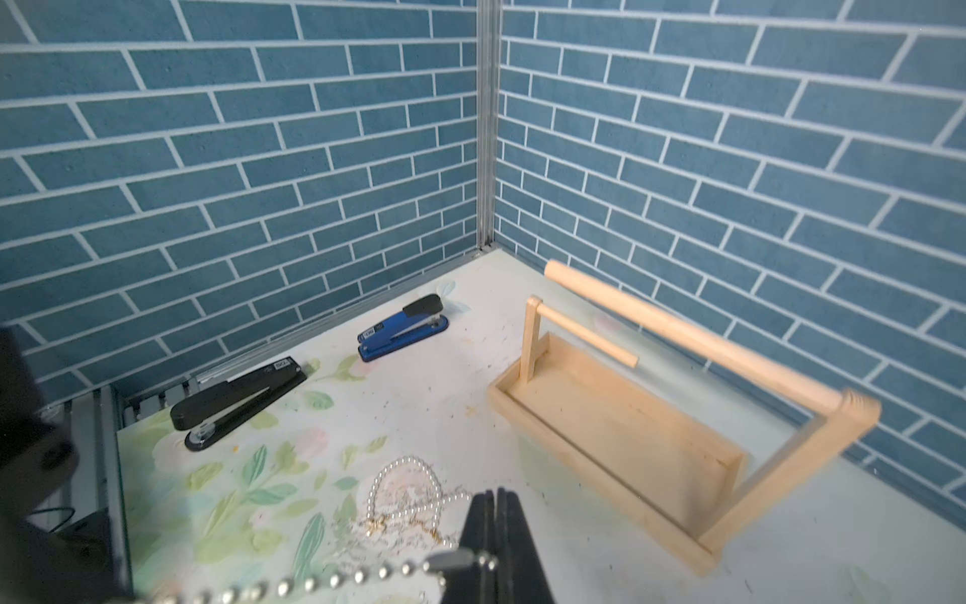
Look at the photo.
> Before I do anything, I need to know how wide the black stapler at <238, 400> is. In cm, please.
6.1 cm
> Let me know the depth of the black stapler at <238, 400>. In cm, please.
44.8 cm
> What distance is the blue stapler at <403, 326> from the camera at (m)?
0.566 m
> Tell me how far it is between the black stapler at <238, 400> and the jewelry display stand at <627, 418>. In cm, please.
53.8 cm
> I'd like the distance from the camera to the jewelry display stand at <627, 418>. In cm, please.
49.7 cm
